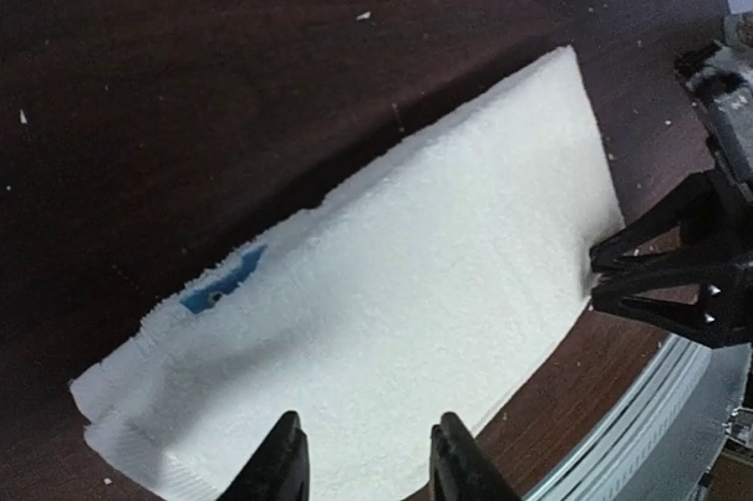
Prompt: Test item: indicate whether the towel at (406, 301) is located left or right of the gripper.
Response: right

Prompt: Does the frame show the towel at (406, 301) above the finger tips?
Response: yes

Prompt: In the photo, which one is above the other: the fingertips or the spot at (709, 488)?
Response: the fingertips

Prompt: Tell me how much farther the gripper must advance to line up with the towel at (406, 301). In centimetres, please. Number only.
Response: 5.8

